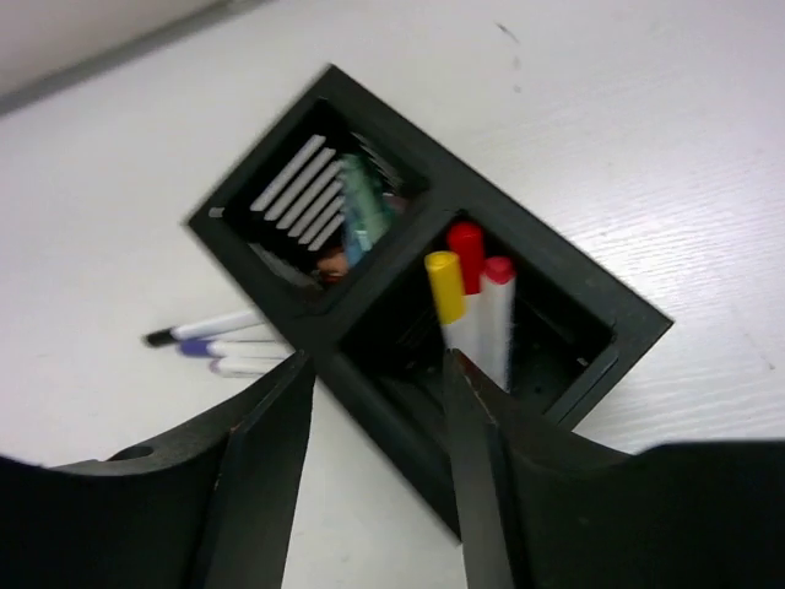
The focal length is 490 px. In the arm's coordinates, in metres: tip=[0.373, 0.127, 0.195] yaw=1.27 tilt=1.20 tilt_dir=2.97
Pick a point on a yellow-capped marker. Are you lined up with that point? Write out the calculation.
Yellow-capped marker: at (444, 286)
Spot straight below the gripper: (472, 406)
Gap right in the image ≈ 0.012 m, after correcting for the viewing angle (in raw pixels, the point is left of the landing spot)
Gap up in the image ≈ 0.036 m
Image right, in the arm's axes = (cos(yaw), sin(yaw)) = (cos(1.27), sin(1.27)) = (0.296, 0.955)
Image up, in the arm's axes = (-sin(yaw), cos(yaw)) = (-0.955, 0.296)
Move = gap right * image right + gap up * image up = 0.012 * (0.296, 0.955) + 0.036 * (-0.955, 0.296) = (-0.031, 0.022) m
Target = tip + move = (0.373, 0.127) + (-0.031, 0.022) = (0.342, 0.149) m
Distance to move = sqrt((-0.031)^2 + 0.022^2) = 0.038 m
Lined up (within 0.02 m)? 0.038 >= 0.02, so no
